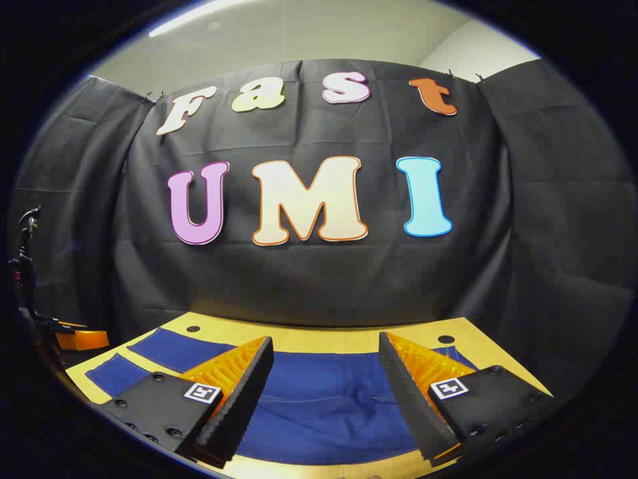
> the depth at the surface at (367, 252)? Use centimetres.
66.8cm.
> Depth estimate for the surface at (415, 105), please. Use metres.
0.665m.
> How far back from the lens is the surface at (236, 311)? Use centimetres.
69.0cm.
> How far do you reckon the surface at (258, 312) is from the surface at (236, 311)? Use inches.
3.4in.
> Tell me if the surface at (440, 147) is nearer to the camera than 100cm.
Yes.
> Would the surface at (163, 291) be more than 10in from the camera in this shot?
Yes.
